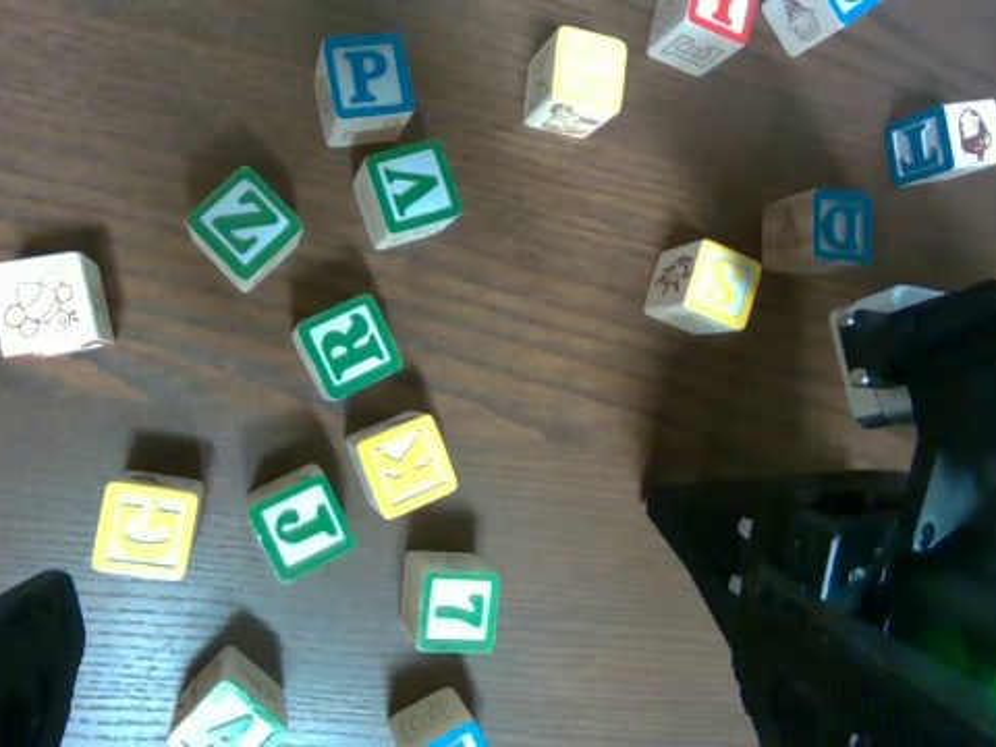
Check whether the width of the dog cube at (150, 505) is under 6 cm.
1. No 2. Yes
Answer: 2
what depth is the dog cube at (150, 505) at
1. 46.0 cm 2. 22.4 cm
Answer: 2
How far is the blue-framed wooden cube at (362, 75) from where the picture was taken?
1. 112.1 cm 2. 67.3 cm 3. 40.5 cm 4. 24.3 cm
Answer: 4
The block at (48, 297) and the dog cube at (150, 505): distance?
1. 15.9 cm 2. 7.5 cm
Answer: 2
